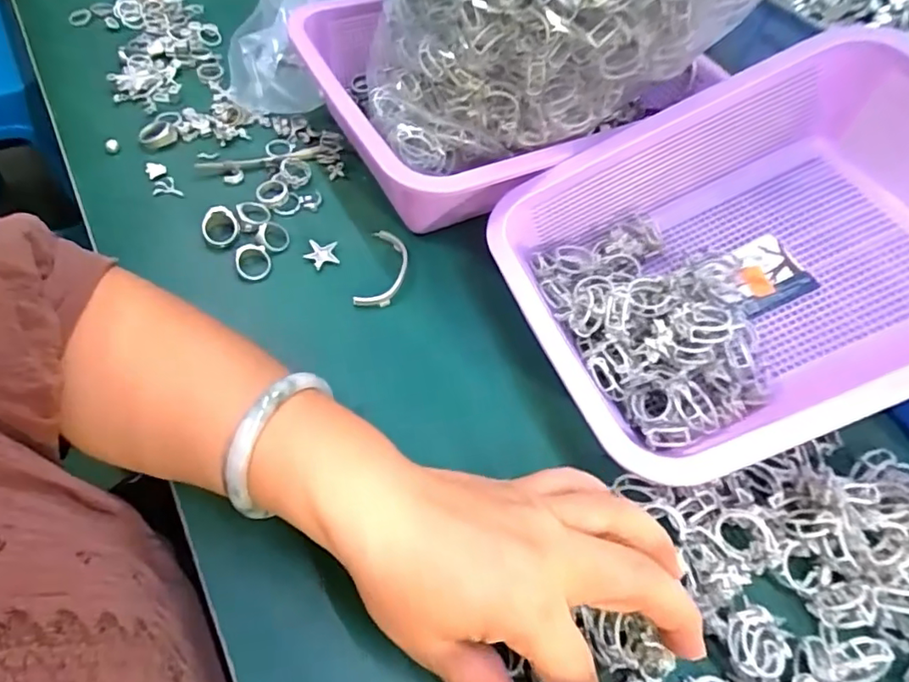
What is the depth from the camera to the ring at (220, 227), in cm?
39.2
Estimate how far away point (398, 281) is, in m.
0.38
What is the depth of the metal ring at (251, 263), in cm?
37.8
